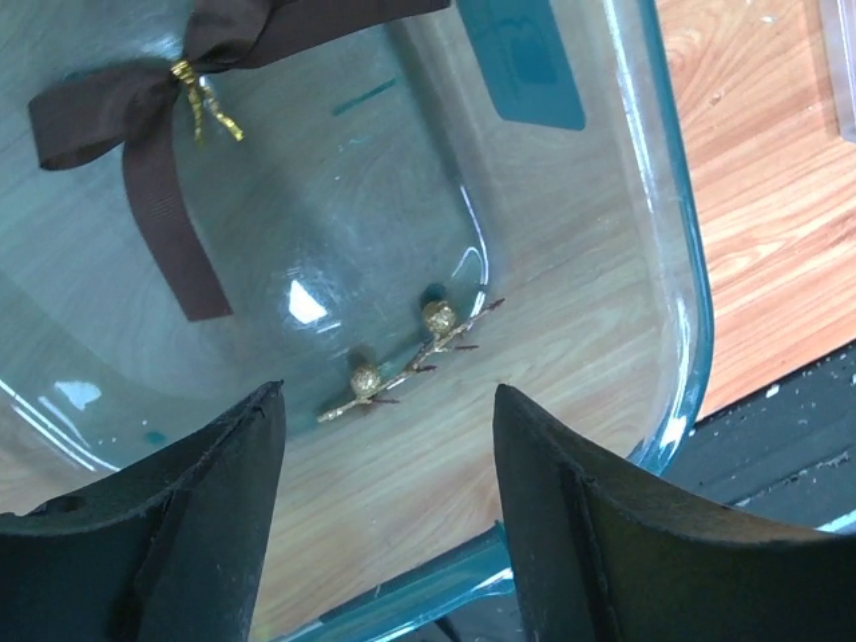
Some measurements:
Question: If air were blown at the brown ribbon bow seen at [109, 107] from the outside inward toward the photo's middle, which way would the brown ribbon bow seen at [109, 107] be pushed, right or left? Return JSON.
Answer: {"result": "right"}

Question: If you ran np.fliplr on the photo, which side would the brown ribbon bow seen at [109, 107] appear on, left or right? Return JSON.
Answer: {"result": "right"}

